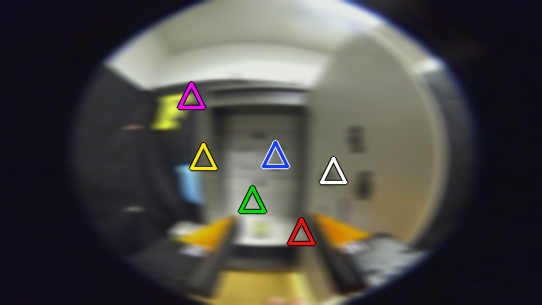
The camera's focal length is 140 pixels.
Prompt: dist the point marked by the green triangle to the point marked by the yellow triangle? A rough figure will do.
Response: 38 cm or so.

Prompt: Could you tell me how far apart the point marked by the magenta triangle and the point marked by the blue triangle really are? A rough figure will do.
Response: Looks like 83 cm.

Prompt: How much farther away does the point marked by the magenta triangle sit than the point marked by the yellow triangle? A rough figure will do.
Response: The point marked by the magenta triangle is farther by 43 cm.

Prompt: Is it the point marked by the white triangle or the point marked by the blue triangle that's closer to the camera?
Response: The point marked by the white triangle is closer to the camera.

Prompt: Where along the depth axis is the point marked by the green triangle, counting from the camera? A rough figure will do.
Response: About 67 cm from the camera.

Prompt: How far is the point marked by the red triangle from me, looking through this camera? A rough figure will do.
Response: It's about 50 cm away.

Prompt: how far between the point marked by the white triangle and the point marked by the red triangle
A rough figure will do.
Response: My estimate is 39 cm.

